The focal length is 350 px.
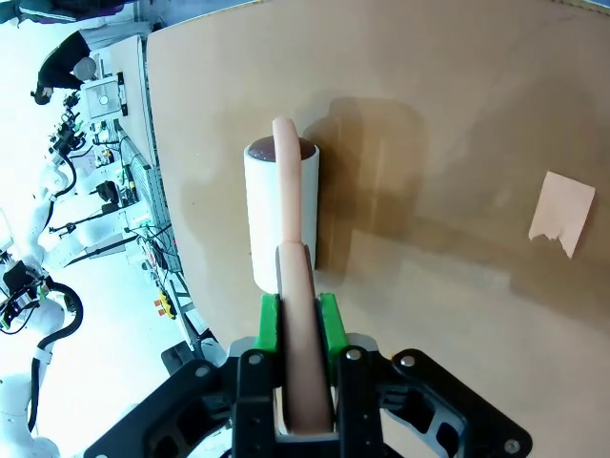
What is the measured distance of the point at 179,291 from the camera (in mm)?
1840

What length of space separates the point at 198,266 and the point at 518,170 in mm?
551

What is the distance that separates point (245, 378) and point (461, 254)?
0.358 ft

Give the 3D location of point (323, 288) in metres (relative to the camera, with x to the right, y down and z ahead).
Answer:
(0.013, 0.040, 0.262)

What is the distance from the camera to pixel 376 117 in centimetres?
16.7

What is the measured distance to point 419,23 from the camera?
125 millimetres

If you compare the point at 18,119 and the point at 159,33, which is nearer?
the point at 159,33

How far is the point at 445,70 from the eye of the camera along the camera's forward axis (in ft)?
0.41

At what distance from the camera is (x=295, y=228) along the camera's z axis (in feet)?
0.56

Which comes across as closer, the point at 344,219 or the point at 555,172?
the point at 555,172

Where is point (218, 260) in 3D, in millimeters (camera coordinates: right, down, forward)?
(-121, 33, 468)

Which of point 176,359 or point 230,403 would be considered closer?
point 230,403

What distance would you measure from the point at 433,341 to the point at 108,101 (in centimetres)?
202.3

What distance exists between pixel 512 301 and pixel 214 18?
31.8cm

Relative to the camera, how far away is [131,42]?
1232 mm

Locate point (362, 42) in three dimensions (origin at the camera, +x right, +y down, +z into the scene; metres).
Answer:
(0.028, -0.098, 0.154)

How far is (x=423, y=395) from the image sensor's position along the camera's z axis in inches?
3.79

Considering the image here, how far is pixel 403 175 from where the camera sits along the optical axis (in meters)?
0.16

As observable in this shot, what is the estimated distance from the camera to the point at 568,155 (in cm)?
9.5

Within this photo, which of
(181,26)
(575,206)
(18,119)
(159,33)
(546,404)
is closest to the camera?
(575,206)

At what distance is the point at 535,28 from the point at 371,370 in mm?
133

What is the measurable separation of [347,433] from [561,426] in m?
0.13

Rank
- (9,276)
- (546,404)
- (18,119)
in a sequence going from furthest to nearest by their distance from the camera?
1. (18,119)
2. (9,276)
3. (546,404)
